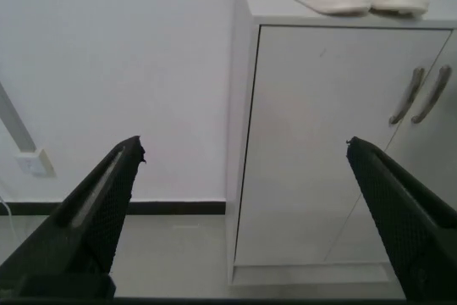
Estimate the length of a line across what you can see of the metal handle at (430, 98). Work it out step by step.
Actual size ≈ 10.2 cm
Edges: (416, 123), (449, 66)
Size in the image = sqrt((449 - 416)^2 + (123 - 66)^2) = 66 px
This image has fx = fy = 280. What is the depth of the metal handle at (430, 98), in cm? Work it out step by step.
Distance = focal length * actual size / size in the image = 280 * 10.2 / 66 = 43.3 cm
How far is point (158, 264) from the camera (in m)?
0.953
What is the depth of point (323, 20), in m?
0.367
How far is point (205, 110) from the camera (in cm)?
80.0
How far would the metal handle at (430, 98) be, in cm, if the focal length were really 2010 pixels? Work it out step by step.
Distance = focal length * actual size / size in the image = 2010 * 10.2 / 66 = 310.6 cm
